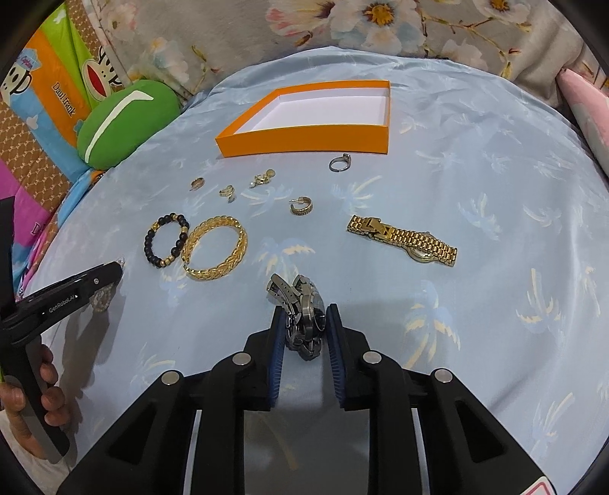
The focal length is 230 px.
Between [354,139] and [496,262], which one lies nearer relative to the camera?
[496,262]

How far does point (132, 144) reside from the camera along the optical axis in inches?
18.41

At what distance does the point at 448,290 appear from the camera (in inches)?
4.72

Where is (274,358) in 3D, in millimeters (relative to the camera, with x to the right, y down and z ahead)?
(-12, 38, 81)

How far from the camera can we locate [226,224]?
191mm

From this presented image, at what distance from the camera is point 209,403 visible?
0.053 meters

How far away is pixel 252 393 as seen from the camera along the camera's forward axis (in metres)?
0.063

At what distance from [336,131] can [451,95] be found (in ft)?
0.882

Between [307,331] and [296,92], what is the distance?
0.417 meters

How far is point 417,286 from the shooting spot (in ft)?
0.415

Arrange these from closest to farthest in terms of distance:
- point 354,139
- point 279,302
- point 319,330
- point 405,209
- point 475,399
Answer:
point 475,399 → point 319,330 → point 279,302 → point 405,209 → point 354,139

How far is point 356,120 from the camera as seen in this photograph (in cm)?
27.3

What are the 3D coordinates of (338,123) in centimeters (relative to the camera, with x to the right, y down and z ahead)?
(4.4, -17.6, 27.6)

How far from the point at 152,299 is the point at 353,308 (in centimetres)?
15.4

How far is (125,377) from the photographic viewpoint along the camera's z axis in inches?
4.73

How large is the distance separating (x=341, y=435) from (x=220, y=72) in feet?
2.509

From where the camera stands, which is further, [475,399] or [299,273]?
[299,273]

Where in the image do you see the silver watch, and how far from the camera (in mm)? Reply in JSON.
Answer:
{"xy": [305, 316], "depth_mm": 111}
